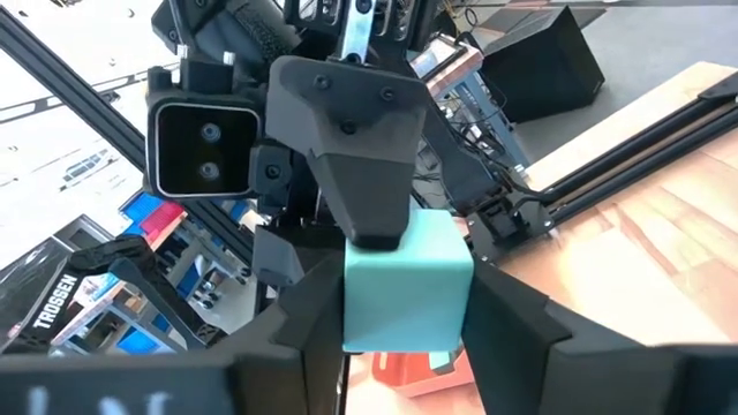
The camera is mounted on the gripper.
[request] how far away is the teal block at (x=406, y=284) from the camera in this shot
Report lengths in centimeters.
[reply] 8.8 centimeters
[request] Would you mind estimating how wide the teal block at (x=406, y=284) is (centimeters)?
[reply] 3.0 centimeters
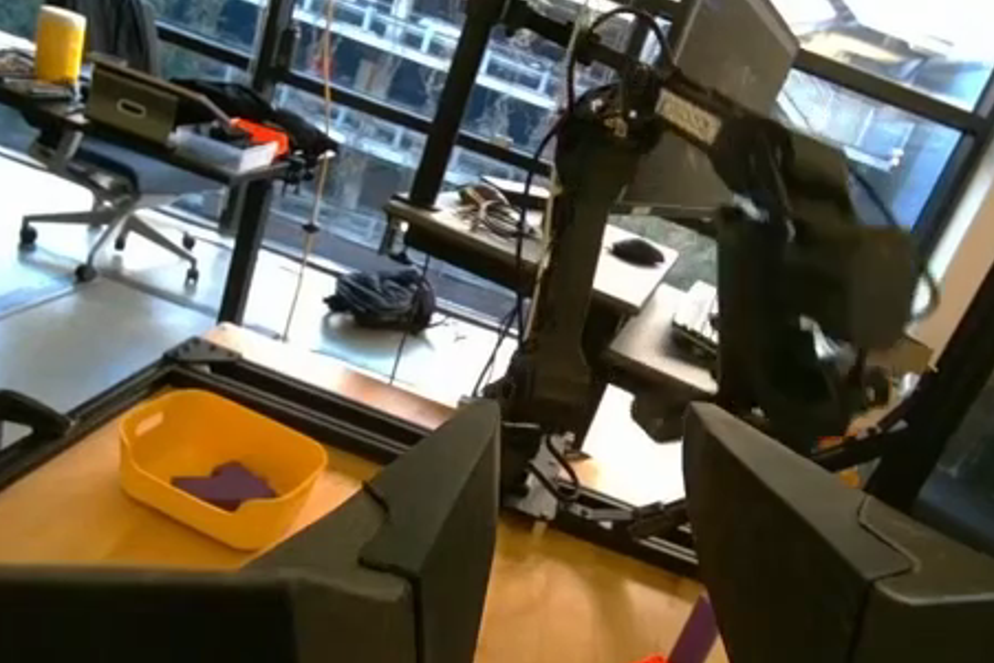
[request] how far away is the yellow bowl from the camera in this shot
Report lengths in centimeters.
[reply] 63.8 centimeters
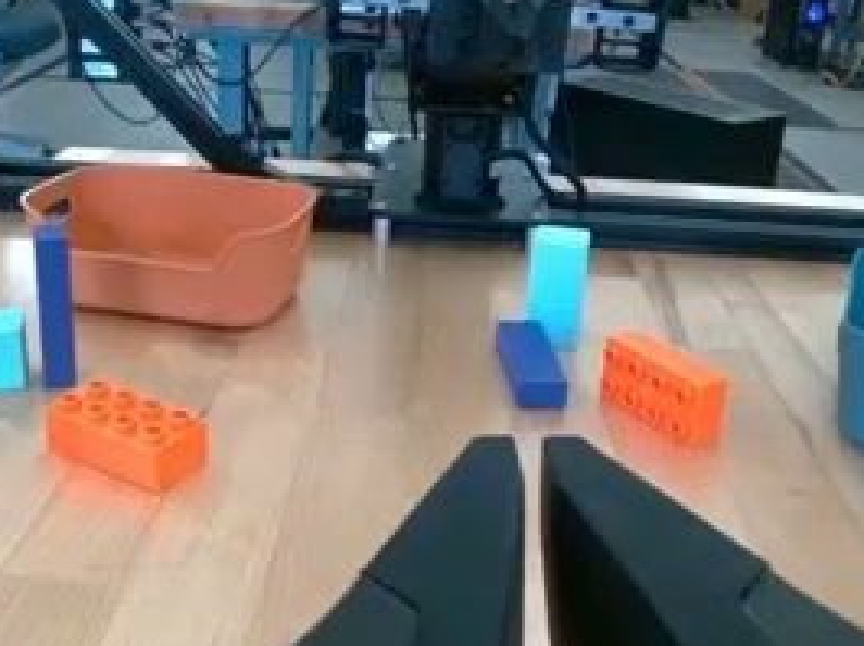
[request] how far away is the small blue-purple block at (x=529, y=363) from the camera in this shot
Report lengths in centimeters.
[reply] 53.3 centimeters
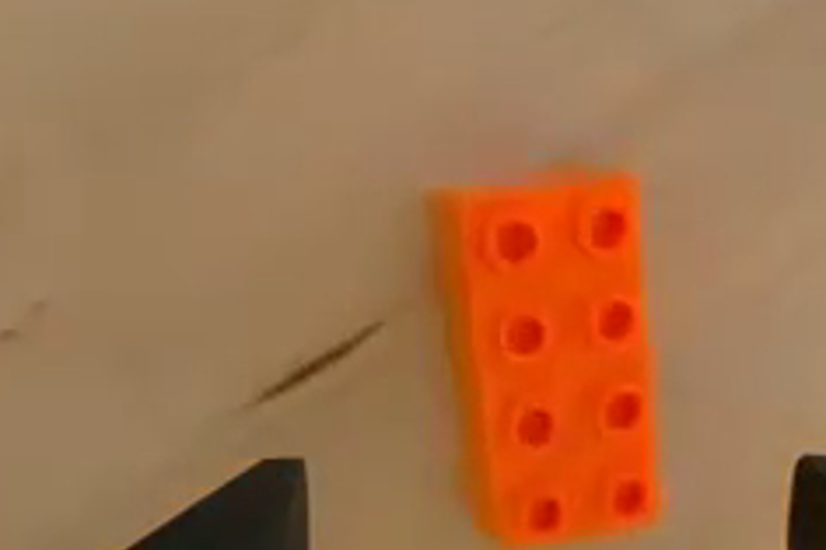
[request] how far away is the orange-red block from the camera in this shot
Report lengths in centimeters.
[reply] 21.4 centimeters
